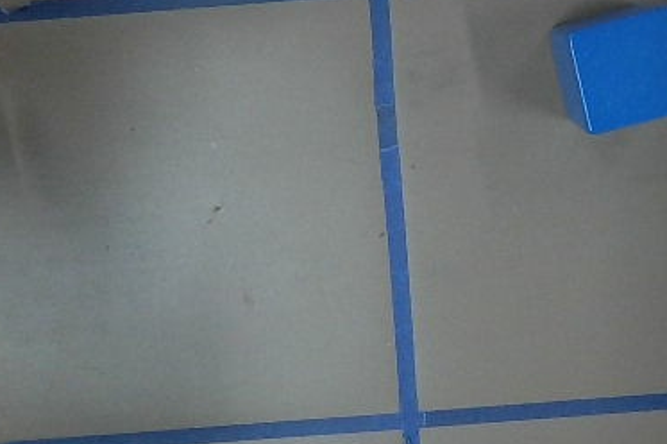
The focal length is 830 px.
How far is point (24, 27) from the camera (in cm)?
42.0
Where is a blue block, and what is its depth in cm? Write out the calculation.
Position in the image: (619, 70)
Endpoints: (609, 13), (636, 125)
Size in the image = sqrt((636 - 609)**2 + (125 - 13)**2) = 115 px
True size ~ 5.2 cm
Depth = focal length * true size / size in the image = 830 * 5.2 / 115 = 37.5 cm
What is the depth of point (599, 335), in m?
0.457
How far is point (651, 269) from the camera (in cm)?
45.0
